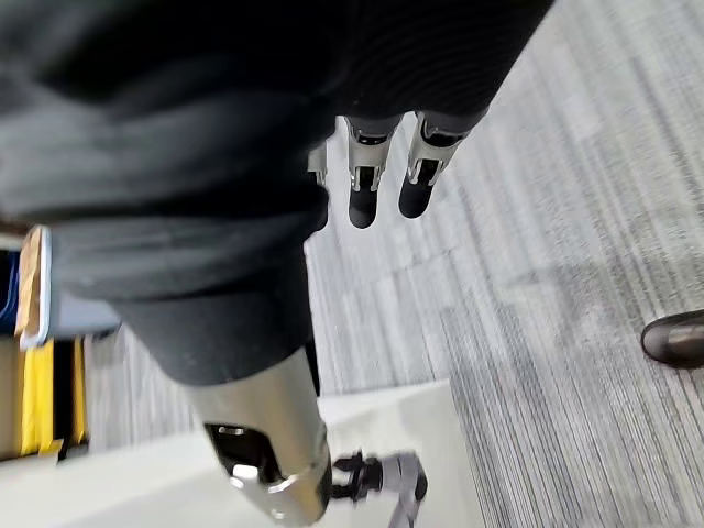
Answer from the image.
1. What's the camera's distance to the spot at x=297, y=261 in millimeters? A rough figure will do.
67 mm.
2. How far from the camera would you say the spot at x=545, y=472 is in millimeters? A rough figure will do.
516 mm.
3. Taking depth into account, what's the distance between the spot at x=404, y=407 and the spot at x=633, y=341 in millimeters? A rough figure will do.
338 mm.
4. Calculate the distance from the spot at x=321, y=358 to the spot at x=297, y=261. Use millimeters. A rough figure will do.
830 mm.
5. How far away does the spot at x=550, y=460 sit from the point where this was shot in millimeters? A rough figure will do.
513 mm.
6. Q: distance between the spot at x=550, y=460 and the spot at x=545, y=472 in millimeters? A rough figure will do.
22 mm.
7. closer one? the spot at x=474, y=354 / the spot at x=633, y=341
The spot at x=633, y=341.
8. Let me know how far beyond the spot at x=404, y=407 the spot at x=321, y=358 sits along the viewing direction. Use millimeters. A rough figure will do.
370 mm.
